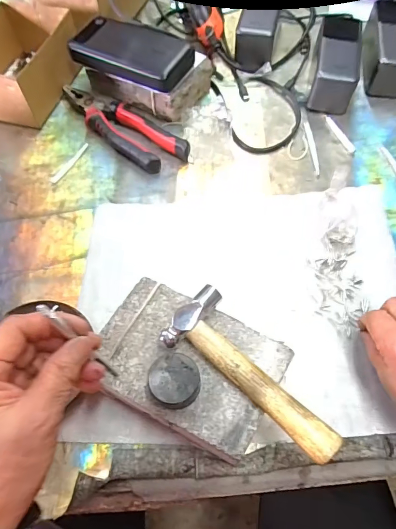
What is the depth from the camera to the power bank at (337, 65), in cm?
50.7
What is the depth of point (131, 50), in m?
0.472
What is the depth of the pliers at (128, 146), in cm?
49.3
